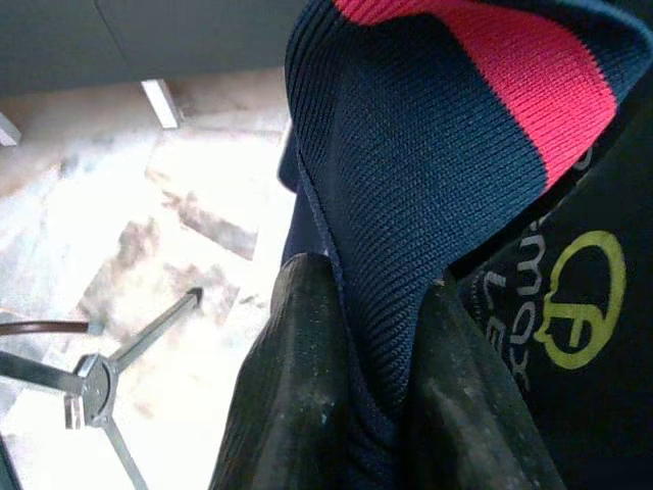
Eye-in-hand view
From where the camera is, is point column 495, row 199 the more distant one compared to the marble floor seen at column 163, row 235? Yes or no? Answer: No
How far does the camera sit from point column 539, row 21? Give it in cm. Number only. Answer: 6.1
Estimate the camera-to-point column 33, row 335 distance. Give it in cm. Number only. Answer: 77.6
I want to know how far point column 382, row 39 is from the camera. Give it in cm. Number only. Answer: 6.5
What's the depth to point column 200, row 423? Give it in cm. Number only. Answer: 70.5
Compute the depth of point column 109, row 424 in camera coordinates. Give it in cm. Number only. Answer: 47.6
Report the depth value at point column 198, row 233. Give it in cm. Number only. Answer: 87.3
